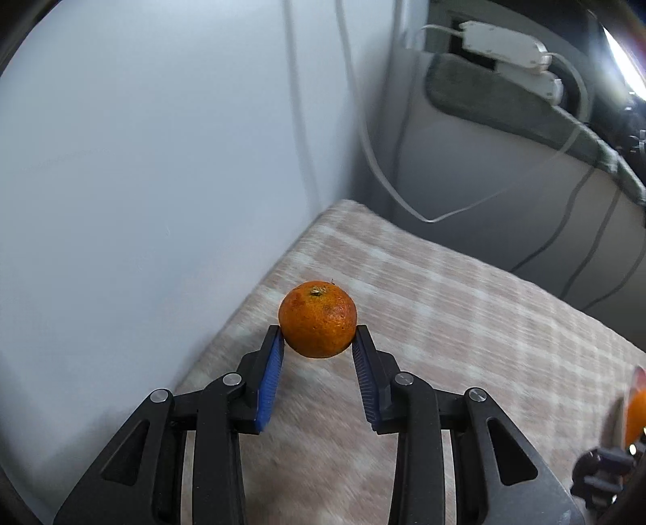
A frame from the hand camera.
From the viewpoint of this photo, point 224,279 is 136 mm away.
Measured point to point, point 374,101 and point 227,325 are 285 mm apart.
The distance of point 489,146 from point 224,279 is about 348 mm.
